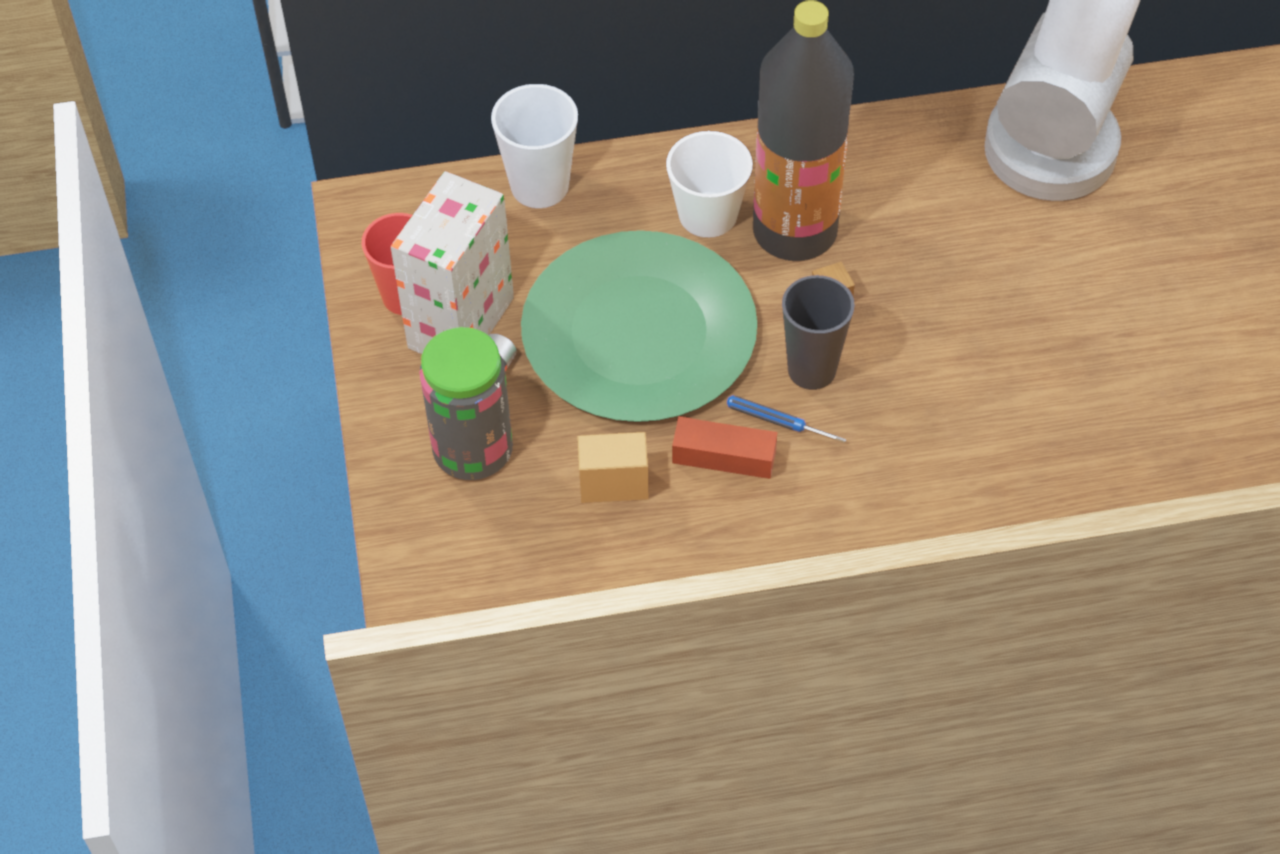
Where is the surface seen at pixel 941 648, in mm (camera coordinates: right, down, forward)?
(236, 174, 1737)

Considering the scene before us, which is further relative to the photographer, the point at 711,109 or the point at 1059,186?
the point at 711,109

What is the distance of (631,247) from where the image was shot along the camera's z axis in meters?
2.25

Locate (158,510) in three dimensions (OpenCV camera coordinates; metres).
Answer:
(-0.508, 0.088, 2.334)

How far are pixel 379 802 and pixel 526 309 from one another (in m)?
0.60

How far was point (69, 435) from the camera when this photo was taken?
1.96 m

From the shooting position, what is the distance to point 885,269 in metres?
2.25

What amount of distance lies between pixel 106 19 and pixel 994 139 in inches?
69.38

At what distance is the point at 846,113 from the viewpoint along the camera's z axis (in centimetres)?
210.1

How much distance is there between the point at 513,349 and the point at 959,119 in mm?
561

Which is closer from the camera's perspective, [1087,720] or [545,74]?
[1087,720]

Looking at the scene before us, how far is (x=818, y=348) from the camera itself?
2.10 m

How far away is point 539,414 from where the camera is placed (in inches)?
84.77

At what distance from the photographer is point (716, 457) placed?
2.10 m

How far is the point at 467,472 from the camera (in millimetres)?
2094

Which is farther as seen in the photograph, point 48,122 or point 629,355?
point 48,122

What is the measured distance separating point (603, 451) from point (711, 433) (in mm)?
112

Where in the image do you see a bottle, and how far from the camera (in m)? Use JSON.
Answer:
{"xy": [801, 139], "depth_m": 2.099}
